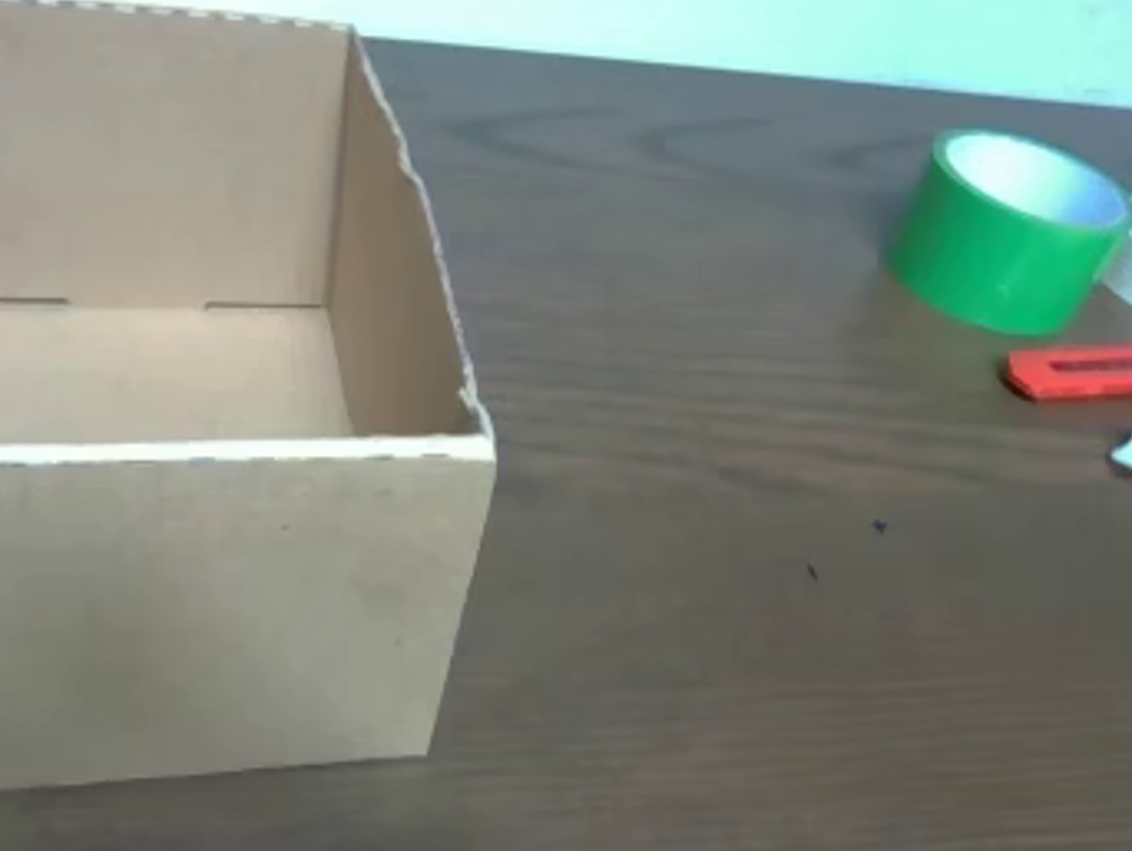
From the look of it, the green tape roll is 42.3 centimeters from the camera.
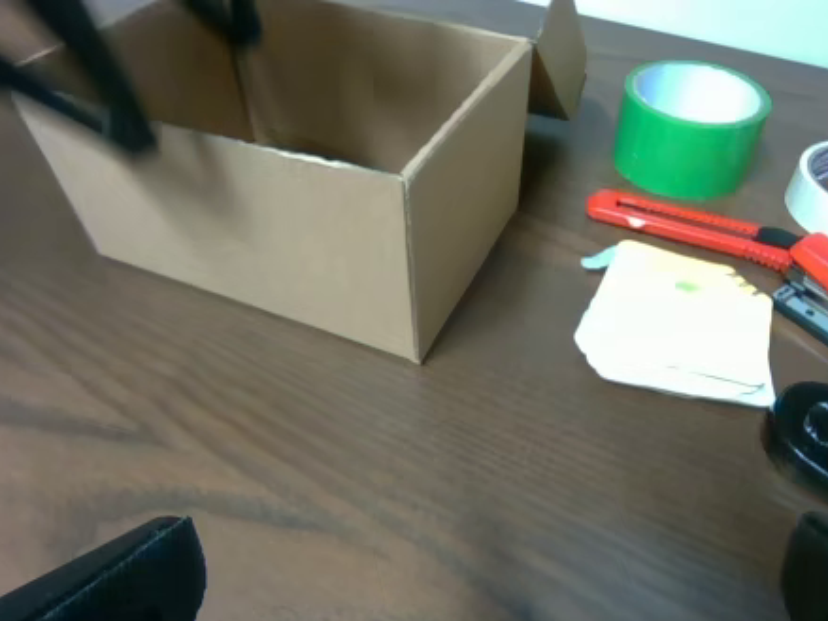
From the look of it, the green tape roll is 39.7 centimeters from the camera.
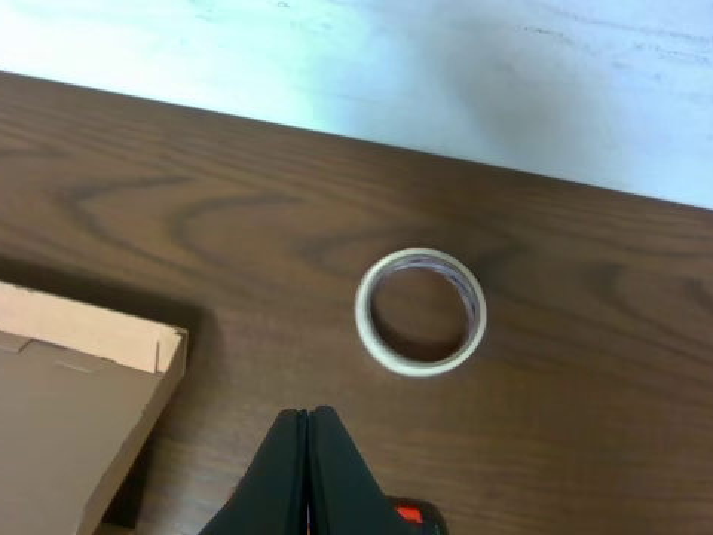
From the look of it, the tape roll is 37.8 centimeters from the camera.
